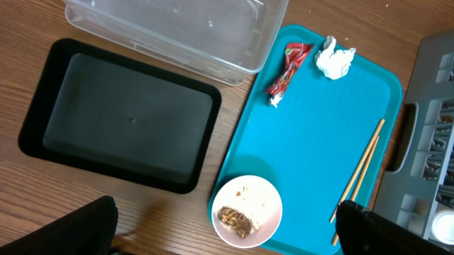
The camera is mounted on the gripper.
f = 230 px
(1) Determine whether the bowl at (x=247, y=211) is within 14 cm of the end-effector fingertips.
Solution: No
